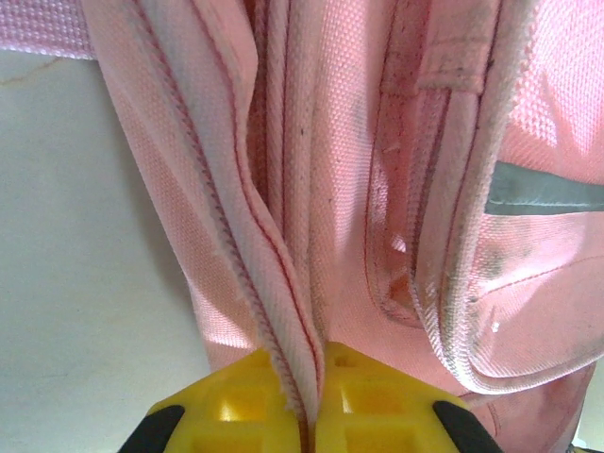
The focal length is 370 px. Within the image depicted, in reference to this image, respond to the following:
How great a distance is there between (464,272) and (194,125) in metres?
0.067

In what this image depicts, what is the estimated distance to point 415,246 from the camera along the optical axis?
0.298 feet

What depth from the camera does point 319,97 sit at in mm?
82

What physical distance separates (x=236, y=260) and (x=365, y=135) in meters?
0.048

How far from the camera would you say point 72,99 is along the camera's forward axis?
84 millimetres

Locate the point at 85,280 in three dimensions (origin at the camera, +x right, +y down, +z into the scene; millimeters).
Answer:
(-54, 14, 91)

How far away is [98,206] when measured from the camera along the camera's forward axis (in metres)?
0.091

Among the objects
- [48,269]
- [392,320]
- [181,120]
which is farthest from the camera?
[392,320]

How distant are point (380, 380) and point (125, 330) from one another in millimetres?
68

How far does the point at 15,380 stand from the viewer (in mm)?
85

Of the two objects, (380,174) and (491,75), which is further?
(380,174)

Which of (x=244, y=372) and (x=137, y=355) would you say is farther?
(x=137, y=355)

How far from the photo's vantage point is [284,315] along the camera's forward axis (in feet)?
0.229

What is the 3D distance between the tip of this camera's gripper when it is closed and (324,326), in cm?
1.0

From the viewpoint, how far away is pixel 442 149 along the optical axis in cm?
8.0

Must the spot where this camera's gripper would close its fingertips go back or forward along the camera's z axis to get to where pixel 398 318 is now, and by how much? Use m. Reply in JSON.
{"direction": "forward", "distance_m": 0.025}

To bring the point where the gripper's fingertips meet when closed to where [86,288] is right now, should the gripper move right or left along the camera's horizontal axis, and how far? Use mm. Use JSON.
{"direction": "left", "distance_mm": 55}

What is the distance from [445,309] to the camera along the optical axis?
0.091 metres

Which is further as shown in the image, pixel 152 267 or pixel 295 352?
pixel 152 267

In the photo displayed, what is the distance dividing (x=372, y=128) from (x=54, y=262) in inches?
3.29

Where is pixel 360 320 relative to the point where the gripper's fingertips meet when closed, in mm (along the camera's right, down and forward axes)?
(16, -6, 20)

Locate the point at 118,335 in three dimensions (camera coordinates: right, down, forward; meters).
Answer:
(-0.049, 0.029, 0.097)

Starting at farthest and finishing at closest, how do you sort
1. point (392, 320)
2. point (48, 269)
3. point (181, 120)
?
point (392, 320) → point (48, 269) → point (181, 120)

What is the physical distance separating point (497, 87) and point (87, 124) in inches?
3.55

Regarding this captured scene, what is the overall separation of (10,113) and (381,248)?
95 mm

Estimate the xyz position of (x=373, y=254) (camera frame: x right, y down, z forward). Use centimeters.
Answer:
(2.0, 0.8, 10.7)

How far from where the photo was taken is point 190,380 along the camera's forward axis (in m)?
0.112
